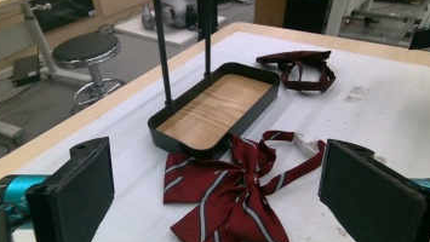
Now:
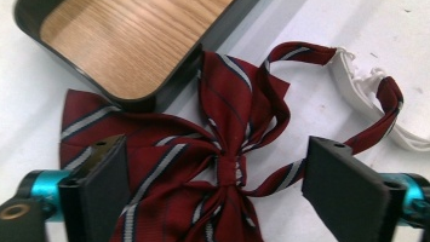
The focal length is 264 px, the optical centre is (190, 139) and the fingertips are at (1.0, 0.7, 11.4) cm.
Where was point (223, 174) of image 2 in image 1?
[248, 180]
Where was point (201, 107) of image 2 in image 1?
[233, 156]
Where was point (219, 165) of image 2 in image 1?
[245, 177]
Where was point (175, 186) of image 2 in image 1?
[224, 191]
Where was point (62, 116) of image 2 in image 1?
[165, 164]
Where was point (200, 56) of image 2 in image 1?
[231, 137]
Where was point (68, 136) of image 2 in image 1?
[168, 172]
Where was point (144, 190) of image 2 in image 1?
[208, 194]
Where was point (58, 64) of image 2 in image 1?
[159, 147]
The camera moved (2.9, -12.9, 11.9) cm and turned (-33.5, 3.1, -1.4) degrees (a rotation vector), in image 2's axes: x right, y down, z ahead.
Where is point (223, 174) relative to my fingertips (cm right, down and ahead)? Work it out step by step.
Match in image 1: (248, 180)
Lens distortion: small
Corrected for the turn = (248, 180) rotated by (33.5, -3.1, 1.4) degrees = (238, 20)
Disparity in y = 20 - 174 = -154 px
Pixels from centre = 20 - 139 = -119 px
Depth = (focal length × move down - pixels from centre × move ahead) / disparity = (264 × (-12.9) - (-119) × 11.9) / (-154) = (-3405.6 - (-1416.1)) / (-154) = -1989.5 / (-154) = 12.9 cm
Right of the camera = (x - centre x) × depth / focal length = (223 - 190) × 12.9 / 264 = 1.6 cm
Down from the camera = (y - centre y) × depth / focal length = (174 - 139) × 12.9 / 264 = 1.7 cm
Offset = (right, down, depth) - fingertips = (1.6, 1.7, 12.9) - (1.0, 0.7, 11.4) = (0.6, 1.0, 1.5) cm
Is that point where the fingertips would close? maybe
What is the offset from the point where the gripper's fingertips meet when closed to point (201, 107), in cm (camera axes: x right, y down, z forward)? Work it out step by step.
Match in image 1: (233, 156)
Lens distortion: small
Corrected for the turn = (233, 156) rotated by (33.5, -3.1, 1.4) degrees = (225, -11)
Disparity in y = -11 - 107 = -118 px
Pixels from centre = -11 - 139 = -150 px
Depth = (focal length × move down - pixels from centre × move ahead) / disparity = (264 × (-12.9) - (-150) × 11.9) / (-118) = (-3405.6 - (-1785)) / (-118) = -1620.6 / (-118) = 13.7 cm
Right of the camera = (x - centre x) × depth / focal length = (201 - 190) × 13.7 / 264 = 0.6 cm
Down from the camera = (y - centre y) × depth / focal length = (107 - 139) × 13.7 / 264 = -1.7 cm
Offset = (right, down, depth) - fingertips = (0.6, -1.7, 13.7) - (1.0, 0.7, 11.4) = (-0.4, -2.4, 2.3) cm
Is that point where the fingertips would close? no
